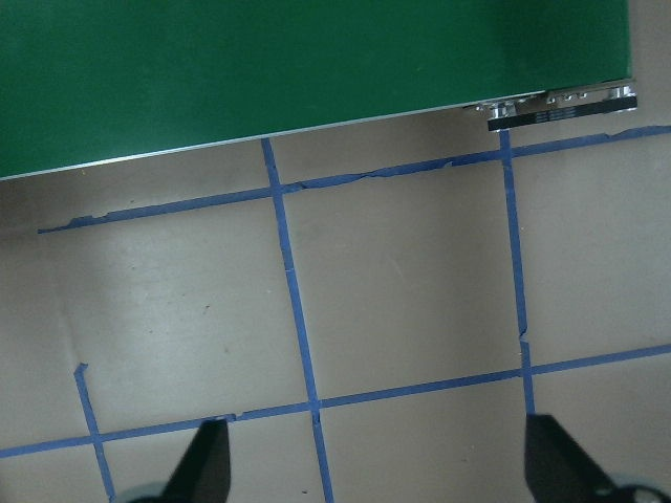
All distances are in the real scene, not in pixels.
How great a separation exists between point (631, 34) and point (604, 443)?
45.1cm

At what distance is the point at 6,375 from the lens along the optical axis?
0.527 metres

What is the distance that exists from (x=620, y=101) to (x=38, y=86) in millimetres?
507

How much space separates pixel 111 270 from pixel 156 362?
0.361 feet

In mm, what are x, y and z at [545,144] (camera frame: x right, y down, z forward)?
(213, -111, 502)

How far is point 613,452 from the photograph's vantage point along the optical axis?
565 mm

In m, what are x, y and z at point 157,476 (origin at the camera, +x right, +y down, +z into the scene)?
(-0.208, 0.258, 0.554)

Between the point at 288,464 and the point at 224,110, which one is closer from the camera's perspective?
the point at 224,110

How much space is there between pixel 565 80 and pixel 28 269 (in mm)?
557

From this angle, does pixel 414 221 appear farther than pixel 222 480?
Yes

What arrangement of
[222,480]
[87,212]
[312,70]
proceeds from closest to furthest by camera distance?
[222,480], [312,70], [87,212]

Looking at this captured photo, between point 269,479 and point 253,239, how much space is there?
28.0cm

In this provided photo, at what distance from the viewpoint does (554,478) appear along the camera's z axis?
0.125 meters

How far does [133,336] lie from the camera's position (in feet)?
1.720

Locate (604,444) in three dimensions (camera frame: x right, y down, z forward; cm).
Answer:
(30.8, 22.6, 56.3)

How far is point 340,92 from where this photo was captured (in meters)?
0.420

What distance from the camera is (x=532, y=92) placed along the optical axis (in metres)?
0.423

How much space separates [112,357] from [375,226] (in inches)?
12.57

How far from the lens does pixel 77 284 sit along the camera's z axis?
512mm

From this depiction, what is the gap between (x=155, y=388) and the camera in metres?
0.535

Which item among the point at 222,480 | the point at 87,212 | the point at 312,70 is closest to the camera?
the point at 222,480

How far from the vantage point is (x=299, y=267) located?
516 millimetres

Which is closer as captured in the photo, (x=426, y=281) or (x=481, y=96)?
(x=481, y=96)
